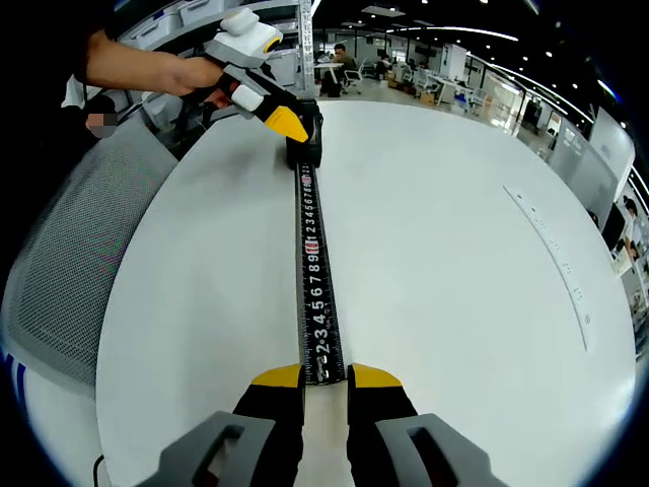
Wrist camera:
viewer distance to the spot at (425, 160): 27.3 cm
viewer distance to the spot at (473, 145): 34.0 cm
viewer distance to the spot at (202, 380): 11.8 cm
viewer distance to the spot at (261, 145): 31.2 cm
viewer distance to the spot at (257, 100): 16.0 cm
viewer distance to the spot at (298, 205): 20.3 cm
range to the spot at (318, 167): 25.4 cm
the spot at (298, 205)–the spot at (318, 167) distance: 8.3 cm
